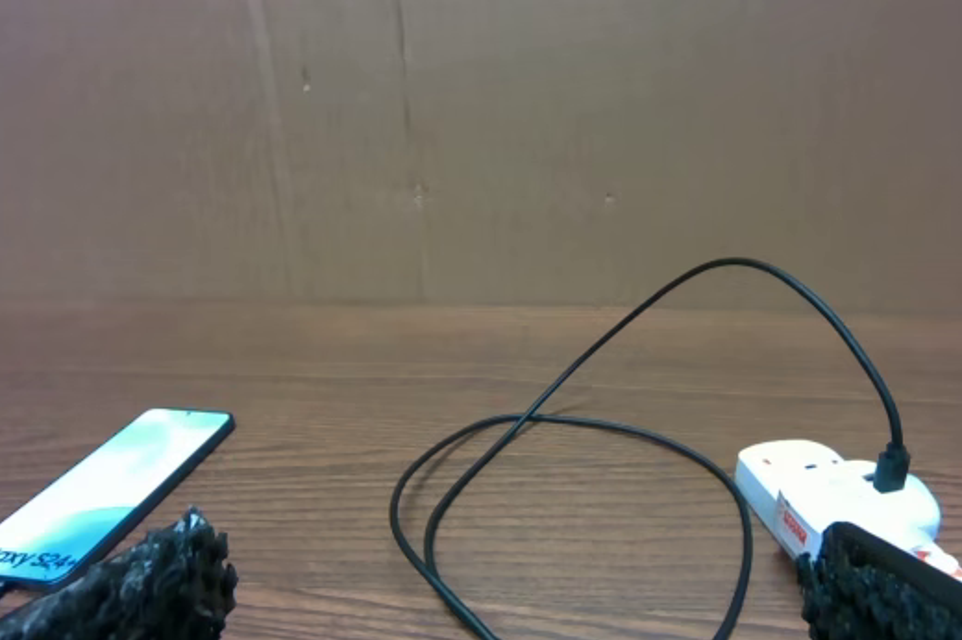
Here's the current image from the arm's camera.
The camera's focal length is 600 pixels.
How far must the fingertips go to be at the phone? I need it in mm.
=> 375 mm
